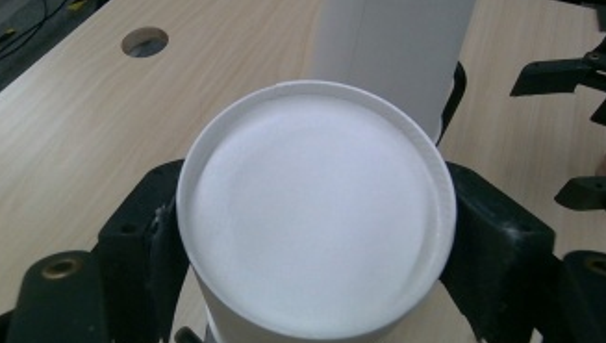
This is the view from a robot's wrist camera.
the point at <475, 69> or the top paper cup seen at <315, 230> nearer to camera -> top paper cup seen at <315, 230>
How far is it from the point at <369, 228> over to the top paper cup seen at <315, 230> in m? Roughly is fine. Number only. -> 0.01
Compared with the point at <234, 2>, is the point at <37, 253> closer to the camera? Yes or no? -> Yes.
